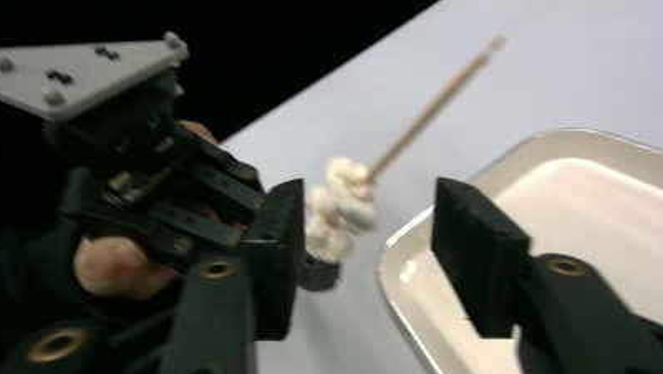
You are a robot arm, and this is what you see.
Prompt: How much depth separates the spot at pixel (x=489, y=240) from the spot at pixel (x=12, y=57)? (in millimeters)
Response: Around 79 mm, I think.

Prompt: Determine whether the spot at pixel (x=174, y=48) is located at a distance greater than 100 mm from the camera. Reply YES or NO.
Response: YES

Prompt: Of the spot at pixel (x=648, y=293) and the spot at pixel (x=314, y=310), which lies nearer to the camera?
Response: The spot at pixel (x=648, y=293), I think.

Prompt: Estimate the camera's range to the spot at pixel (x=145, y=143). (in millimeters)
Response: It's about 176 mm away.

